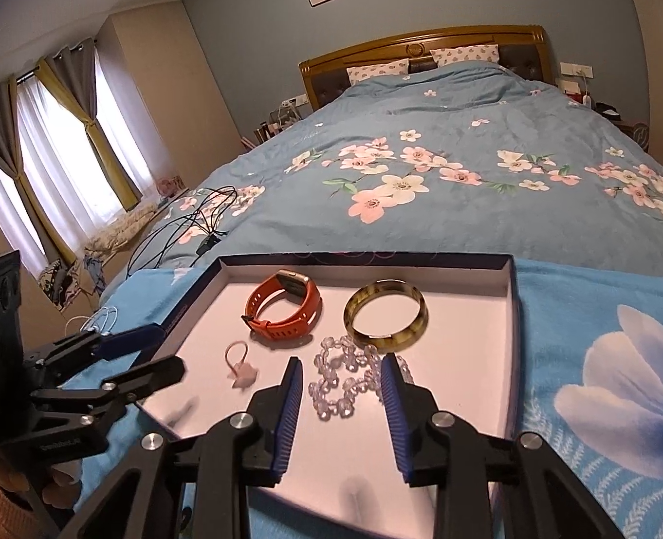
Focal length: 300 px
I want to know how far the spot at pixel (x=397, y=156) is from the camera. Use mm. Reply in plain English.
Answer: Depth: 657 millimetres.
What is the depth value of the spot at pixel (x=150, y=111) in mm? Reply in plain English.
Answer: I'd say 1901 millimetres.
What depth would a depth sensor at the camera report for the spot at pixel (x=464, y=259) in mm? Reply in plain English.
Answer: That's 205 millimetres.
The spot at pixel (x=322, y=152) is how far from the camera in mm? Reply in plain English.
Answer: 799 millimetres from the camera.
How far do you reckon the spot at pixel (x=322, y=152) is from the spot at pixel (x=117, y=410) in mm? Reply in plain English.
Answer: It comes to 798 millimetres.
